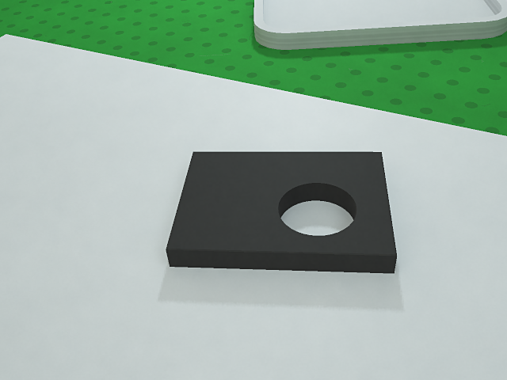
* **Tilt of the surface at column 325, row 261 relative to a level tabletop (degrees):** 90
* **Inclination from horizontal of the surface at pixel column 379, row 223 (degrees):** 0
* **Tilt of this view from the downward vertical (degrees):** 49
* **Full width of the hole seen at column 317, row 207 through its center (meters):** 0.04
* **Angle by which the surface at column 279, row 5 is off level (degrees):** 0
